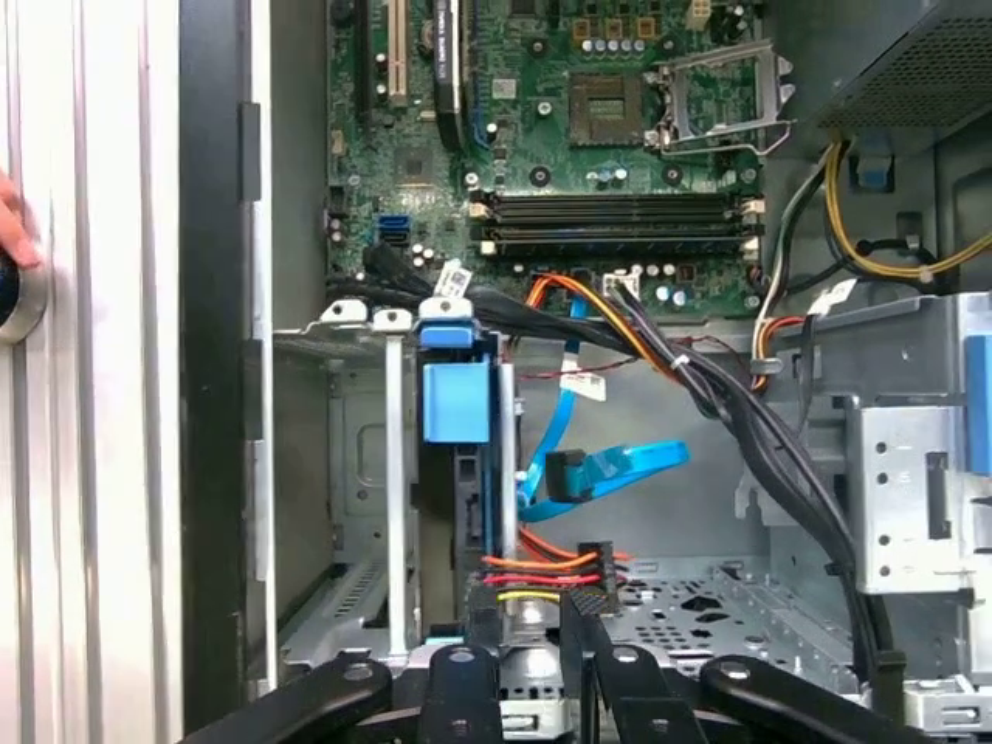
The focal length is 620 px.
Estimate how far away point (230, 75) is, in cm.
18.9
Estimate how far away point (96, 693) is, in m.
0.359
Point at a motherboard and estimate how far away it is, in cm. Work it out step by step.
Location: (498, 135)
Endpoints: (329, 160), (758, 160)
Span in pixels = 758 - 329 = 429 px
Real span: about 24.2 cm
Depth = focal length * real span / span in pixels = 620 * 24.2 / 429 = 35.0 cm
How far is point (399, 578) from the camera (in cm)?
20.7
